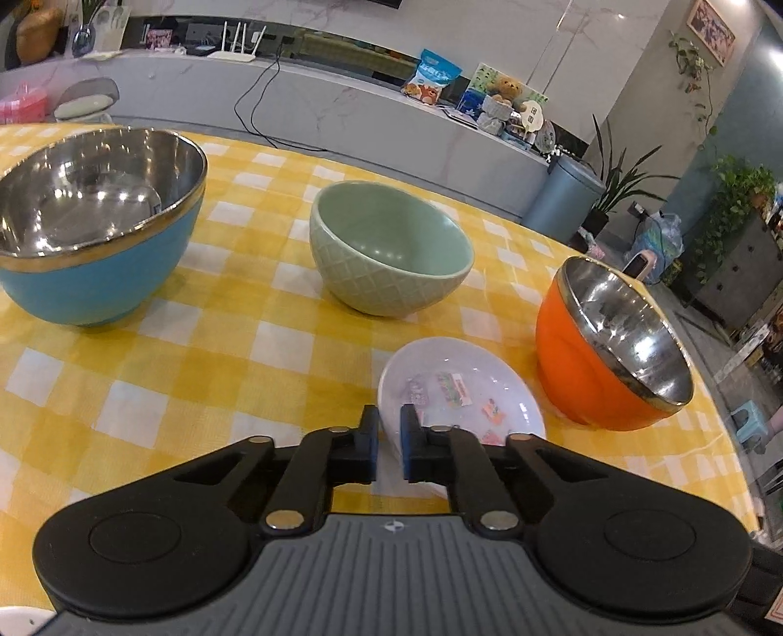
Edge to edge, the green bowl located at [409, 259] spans 87 millimeters.
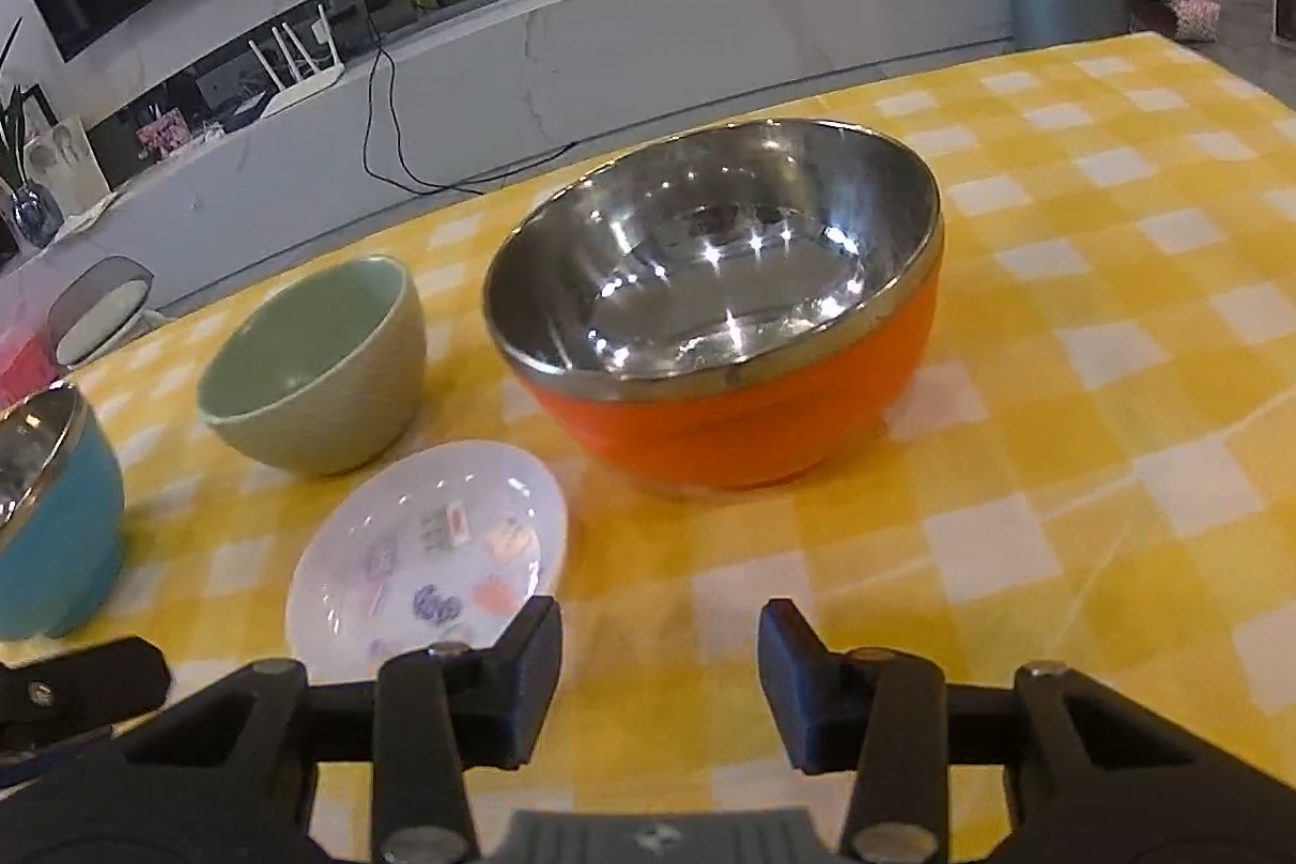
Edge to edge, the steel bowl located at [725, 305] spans 122 millimeters.
